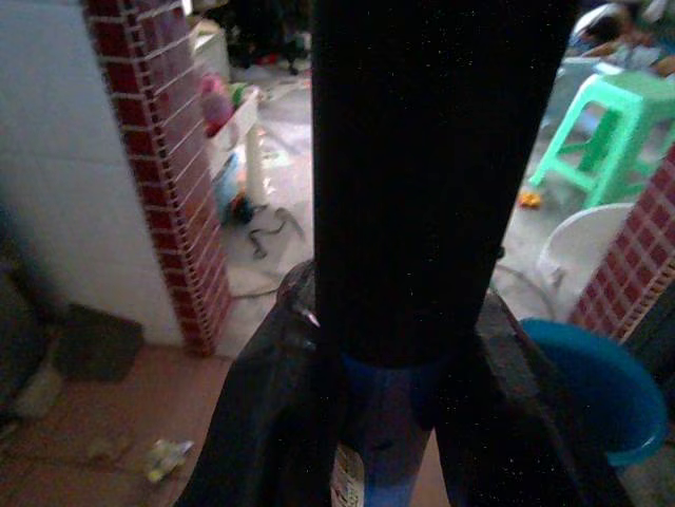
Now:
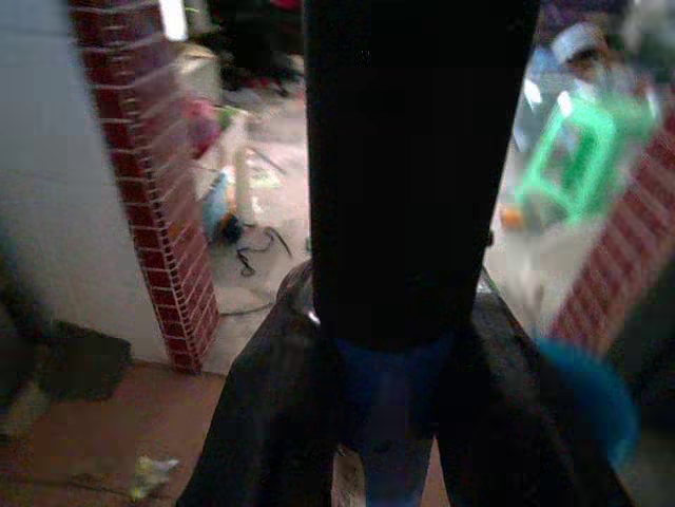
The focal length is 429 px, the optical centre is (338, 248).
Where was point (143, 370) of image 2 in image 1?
[157, 352]
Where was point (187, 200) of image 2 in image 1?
[200, 180]
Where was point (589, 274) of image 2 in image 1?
[612, 259]
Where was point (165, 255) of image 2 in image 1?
[179, 236]
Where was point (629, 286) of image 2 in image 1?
[658, 273]
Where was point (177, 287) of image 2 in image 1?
[192, 269]
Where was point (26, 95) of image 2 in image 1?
[36, 69]
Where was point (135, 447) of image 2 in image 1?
[150, 428]
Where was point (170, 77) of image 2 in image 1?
[184, 52]
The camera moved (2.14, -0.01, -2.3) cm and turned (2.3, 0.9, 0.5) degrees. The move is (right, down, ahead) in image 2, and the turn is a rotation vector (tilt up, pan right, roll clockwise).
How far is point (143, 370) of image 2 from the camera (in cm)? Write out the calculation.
Same point in image 1: (157, 352)
Lens distortion: small
Without the rotation = (157, 352) rotated by (-2.3, -0.9, -0.5) degrees = (148, 373)
Disparity in x = 148 - 143 = 5 px, too small to triangulate
Depth ≈ 100.5 cm
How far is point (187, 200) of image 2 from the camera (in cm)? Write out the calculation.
Same point in image 1: (200, 180)
Lens distortion: small
Without the rotation = (200, 180) rotated by (-2.3, -0.9, -0.5) degrees = (193, 198)
Disparity in x = 193 - 187 = 6 px, too small to triangulate
Depth ≈ 85.2 cm
